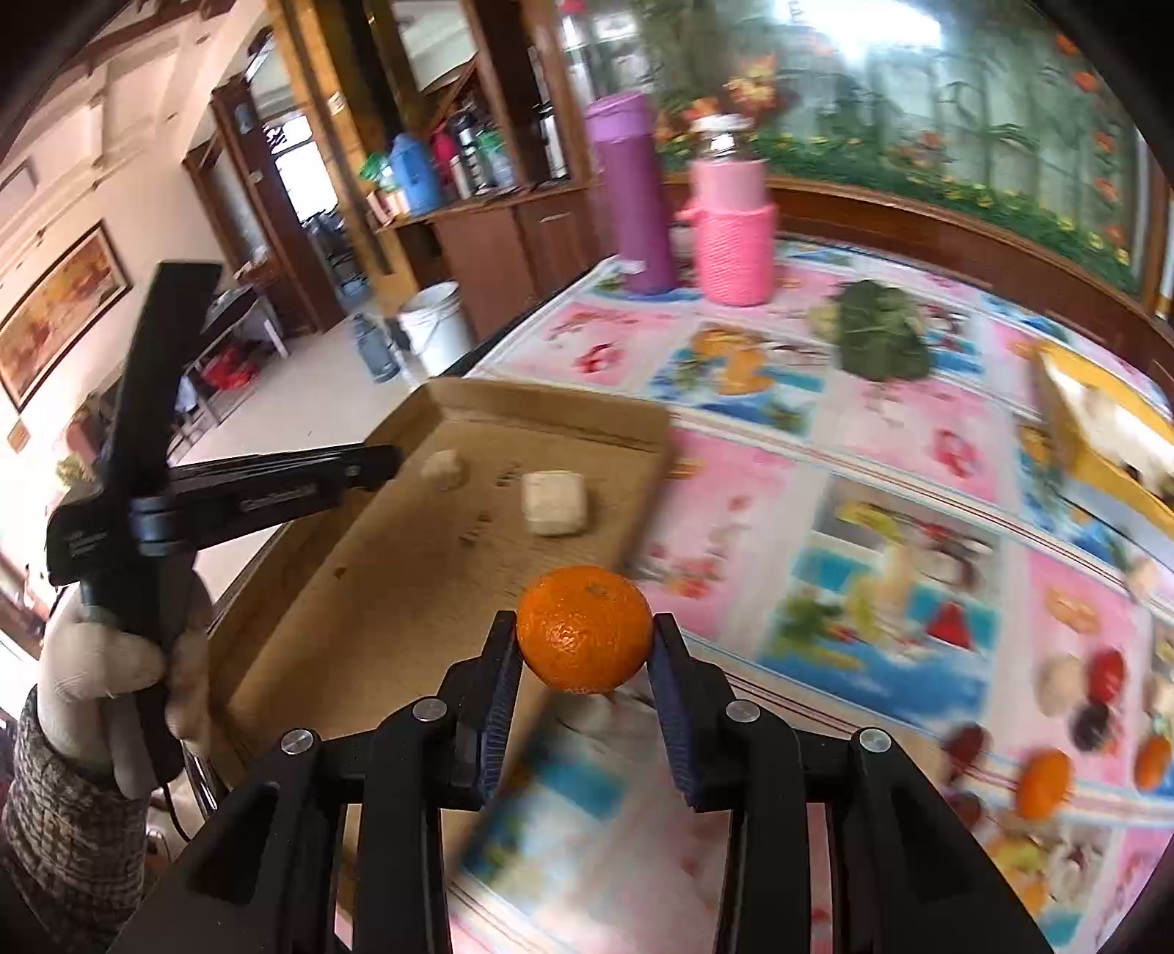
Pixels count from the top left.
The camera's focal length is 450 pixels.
Figure out whether the colourful tablecloth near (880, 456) or the purple flask is nearer the camera.
the colourful tablecloth
So which is further, the orange or the pink knit-covered jar?
the pink knit-covered jar
How distant is the pink knit-covered jar near (734, 227) from the colourful tablecloth? I need it in centimetres.
23.4 cm
Set the gripper width for the orange: how wide is it? I need it in centimetres.
3.4 cm
